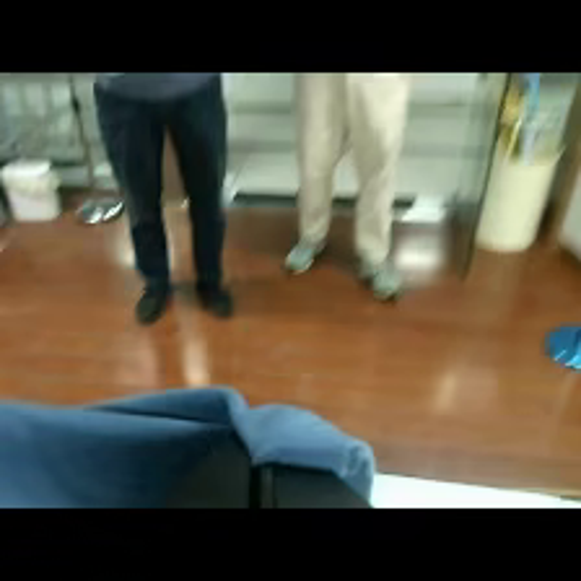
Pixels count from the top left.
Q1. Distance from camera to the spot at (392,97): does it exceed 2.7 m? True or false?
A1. false

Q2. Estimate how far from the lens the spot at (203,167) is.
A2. Maybe 1.81 m.

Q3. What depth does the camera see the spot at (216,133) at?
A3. 1.75 m from the camera.

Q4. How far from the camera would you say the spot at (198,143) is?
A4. Somewhere near 1.74 m.

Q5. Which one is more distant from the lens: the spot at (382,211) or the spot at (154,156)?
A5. The spot at (382,211) is farther.

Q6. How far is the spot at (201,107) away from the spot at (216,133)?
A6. Roughly 0.11 m in a straight line.

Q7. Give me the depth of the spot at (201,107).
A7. Approximately 1.66 m.

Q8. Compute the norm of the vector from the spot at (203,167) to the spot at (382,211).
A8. About 0.73 m.

